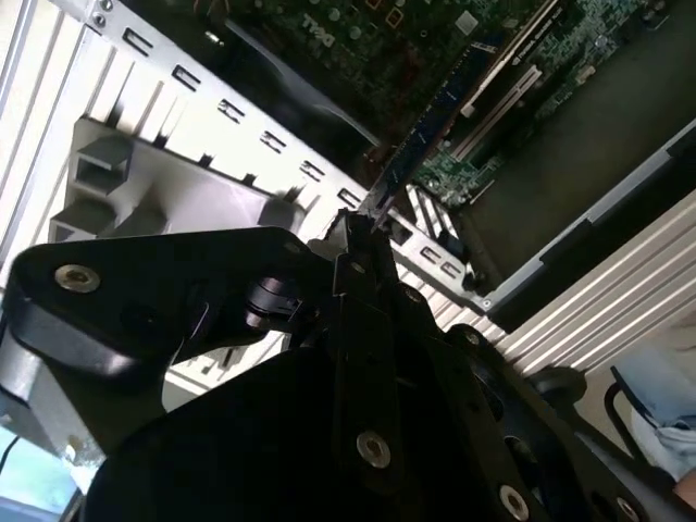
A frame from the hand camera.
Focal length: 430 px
Prompt: Farther one, pixel 262,386 or pixel 308,134?
Response: pixel 308,134

Prompt: depth check: pixel 315,291 beyond pixel 168,154? Return a boolean.
Response: false

Prompt: For the log: distance between pixel 308,134 and pixel 134,100?
Response: 22.1 cm

Prompt: distance from camera to pixel 63,141?
Response: 36.9 cm

Prompt: Judge whether pixel 134,100 lies more than 70 cm away from the camera. Return a boolean.
Response: false

